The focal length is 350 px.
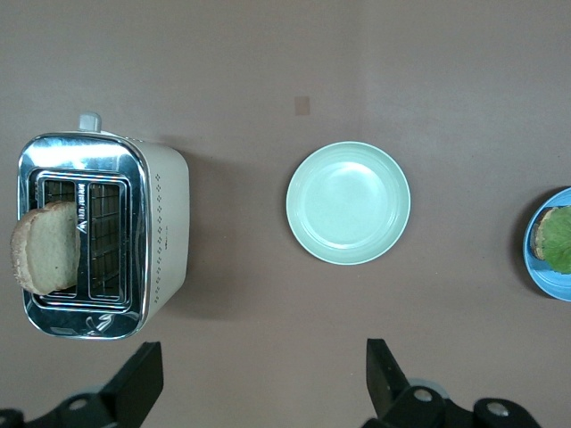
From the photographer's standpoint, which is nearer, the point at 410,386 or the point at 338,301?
the point at 410,386

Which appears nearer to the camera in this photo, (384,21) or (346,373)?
(384,21)

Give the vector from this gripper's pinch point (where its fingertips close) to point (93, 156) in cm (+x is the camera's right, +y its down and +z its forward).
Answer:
(-20.9, -13.1, 22.1)

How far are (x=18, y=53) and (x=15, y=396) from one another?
0.592m

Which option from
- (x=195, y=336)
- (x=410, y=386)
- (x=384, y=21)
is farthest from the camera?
(x=195, y=336)

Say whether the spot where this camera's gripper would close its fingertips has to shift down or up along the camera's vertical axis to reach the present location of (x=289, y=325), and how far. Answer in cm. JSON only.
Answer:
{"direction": "down", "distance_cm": 12.5}

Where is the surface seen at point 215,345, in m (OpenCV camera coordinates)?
(-0.129, 0.226, 0.609)

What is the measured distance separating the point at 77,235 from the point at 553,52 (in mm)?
738

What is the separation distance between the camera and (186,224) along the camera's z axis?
547mm

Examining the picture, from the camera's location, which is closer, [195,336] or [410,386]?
[410,386]

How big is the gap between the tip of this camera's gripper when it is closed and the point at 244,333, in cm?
46.8

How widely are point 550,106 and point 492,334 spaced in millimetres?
396

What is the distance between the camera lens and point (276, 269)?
1.937ft

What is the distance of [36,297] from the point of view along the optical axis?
1.341ft

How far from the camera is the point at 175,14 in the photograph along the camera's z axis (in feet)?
1.762

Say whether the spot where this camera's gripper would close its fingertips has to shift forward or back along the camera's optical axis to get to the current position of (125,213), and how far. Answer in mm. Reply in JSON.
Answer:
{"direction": "forward", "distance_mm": 232}

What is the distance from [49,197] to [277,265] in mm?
338

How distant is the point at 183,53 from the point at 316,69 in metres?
0.212

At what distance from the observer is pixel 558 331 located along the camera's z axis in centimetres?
60.5

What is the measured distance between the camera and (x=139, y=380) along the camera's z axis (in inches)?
5.02

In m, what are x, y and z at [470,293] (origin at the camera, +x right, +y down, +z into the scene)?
(0.316, 0.132, 0.596)

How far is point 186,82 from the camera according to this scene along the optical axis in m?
0.550

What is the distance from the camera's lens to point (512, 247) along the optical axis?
0.585m

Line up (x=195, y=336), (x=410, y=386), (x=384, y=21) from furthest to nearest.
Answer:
(x=195, y=336) → (x=384, y=21) → (x=410, y=386)

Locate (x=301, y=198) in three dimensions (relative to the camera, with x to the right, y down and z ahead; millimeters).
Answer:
(21, -32, 563)

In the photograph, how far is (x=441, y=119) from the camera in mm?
558

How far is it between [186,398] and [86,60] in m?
0.600
